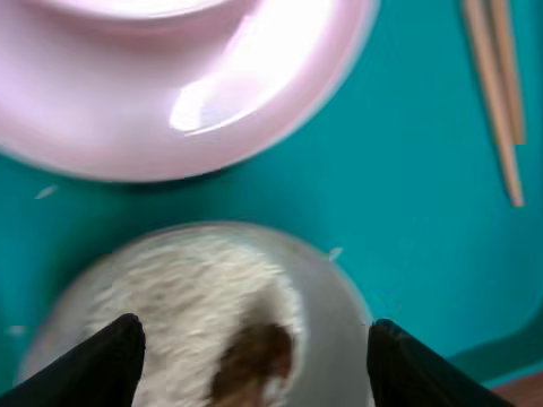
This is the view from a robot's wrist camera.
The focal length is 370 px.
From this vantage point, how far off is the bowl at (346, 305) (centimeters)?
Approximately 16.2cm.
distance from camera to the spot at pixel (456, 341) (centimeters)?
Roughly 20.2cm from the viewpoint.
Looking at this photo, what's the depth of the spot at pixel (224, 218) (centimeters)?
It's about 16.4cm away.
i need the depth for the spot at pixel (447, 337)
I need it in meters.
Around 0.201m.
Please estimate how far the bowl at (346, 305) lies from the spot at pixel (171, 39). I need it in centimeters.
I'd say 13.2cm.
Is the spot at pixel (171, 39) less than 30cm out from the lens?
yes
